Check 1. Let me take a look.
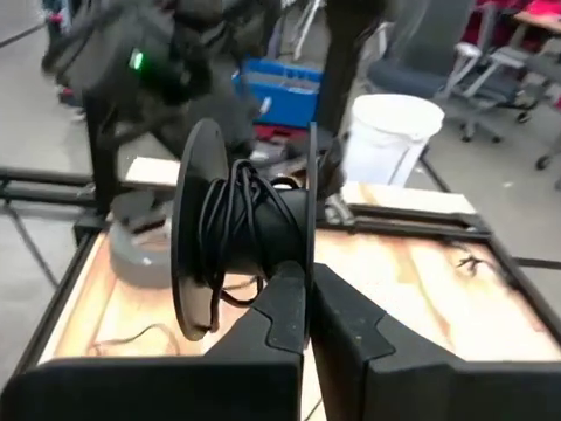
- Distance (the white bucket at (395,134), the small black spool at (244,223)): 174 centimetres
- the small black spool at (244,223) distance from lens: 12 centimetres
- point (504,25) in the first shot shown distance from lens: 358 centimetres
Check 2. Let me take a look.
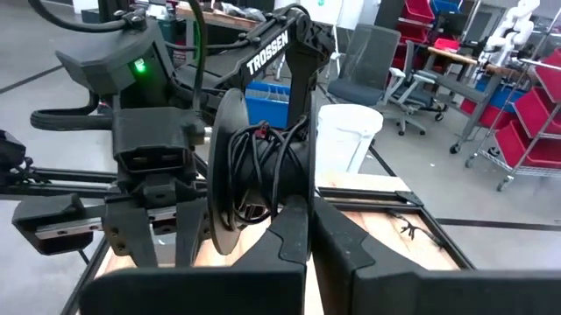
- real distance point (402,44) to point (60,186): 402 centimetres
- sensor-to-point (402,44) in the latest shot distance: 369 centimetres
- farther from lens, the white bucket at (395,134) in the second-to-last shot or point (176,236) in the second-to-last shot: the white bucket at (395,134) in the second-to-last shot
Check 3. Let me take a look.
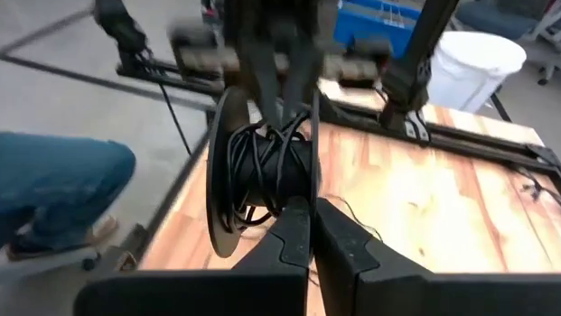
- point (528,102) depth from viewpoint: 249 centimetres
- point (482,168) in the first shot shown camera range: 299 centimetres
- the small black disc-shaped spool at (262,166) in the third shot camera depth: 12 centimetres
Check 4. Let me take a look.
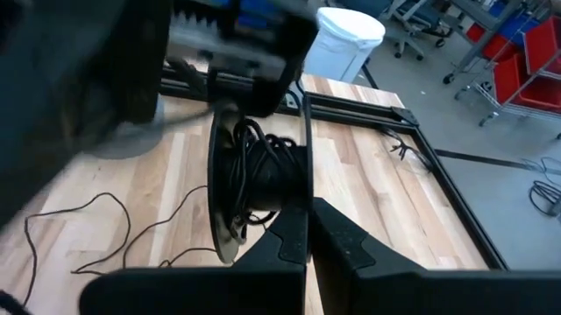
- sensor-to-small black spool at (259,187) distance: 12 centimetres
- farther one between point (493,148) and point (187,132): point (493,148)
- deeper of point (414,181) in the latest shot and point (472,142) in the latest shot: point (472,142) in the latest shot
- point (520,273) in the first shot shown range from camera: 68 centimetres
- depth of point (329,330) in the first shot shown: 8 centimetres
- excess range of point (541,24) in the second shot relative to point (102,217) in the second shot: 249 centimetres
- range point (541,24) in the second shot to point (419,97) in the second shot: 124 centimetres
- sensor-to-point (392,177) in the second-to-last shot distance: 57 centimetres
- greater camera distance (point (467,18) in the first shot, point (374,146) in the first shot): point (467,18) in the first shot
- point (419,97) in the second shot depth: 351 centimetres
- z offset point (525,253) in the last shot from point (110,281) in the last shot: 168 centimetres
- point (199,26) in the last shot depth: 11 centimetres
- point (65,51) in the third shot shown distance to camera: 211 centimetres
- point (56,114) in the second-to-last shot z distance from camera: 166 centimetres
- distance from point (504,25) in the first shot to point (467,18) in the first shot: 138 centimetres
